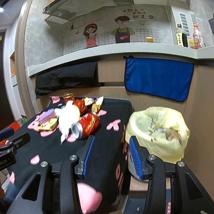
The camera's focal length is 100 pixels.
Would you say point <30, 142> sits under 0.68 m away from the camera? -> Yes.
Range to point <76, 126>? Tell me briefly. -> Relative to the camera, point <76, 126> sits at a depth of 0.33 m.
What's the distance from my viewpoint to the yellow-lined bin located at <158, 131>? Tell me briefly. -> Along the camera's viewing axis, the yellow-lined bin located at <158, 131> is 0.27 m out.
